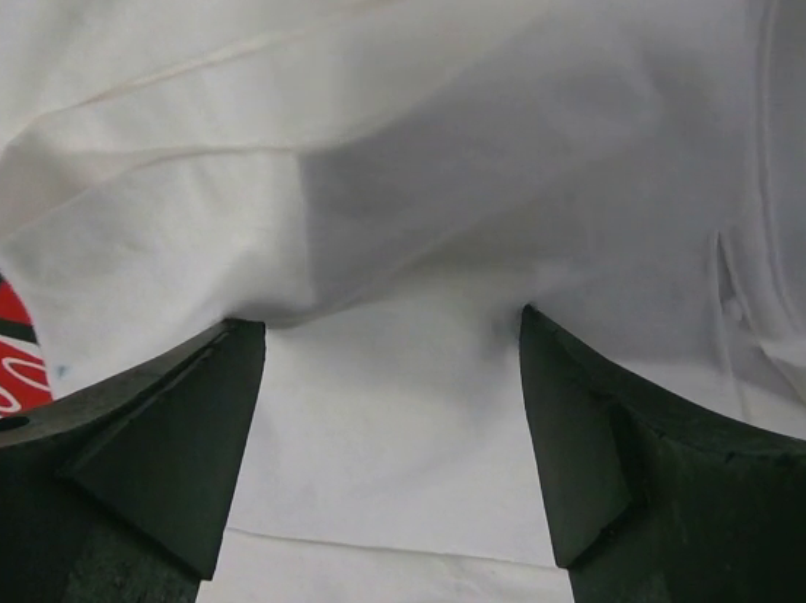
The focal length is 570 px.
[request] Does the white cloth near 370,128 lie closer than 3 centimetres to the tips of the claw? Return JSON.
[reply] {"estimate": false}
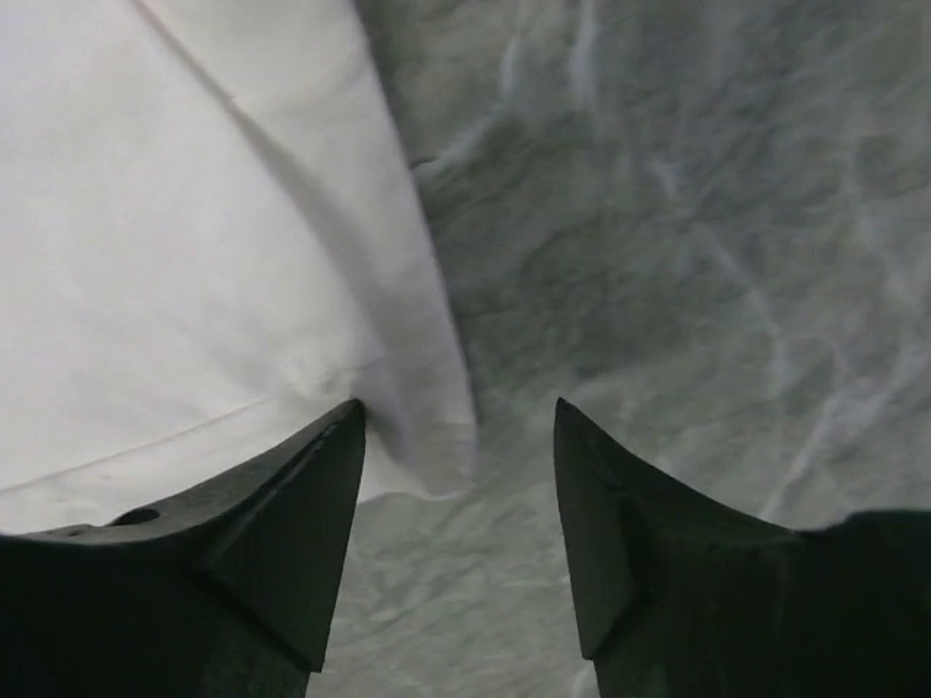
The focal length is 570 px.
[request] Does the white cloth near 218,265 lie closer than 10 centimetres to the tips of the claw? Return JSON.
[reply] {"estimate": true}
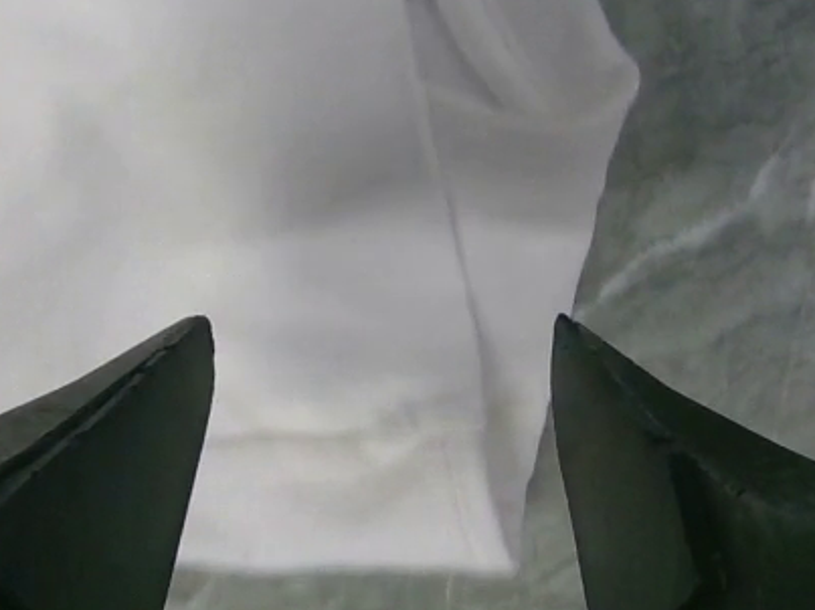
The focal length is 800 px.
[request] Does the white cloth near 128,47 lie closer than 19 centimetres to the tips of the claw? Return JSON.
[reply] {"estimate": true}
